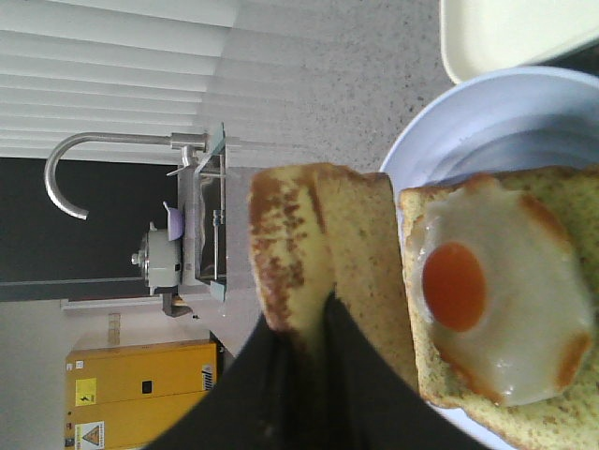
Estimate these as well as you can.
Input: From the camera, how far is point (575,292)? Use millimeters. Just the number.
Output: 156
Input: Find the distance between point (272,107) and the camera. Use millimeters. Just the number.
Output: 611
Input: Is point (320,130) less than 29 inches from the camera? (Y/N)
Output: Y
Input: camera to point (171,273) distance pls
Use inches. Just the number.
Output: 73.7
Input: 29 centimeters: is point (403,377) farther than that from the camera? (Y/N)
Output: N
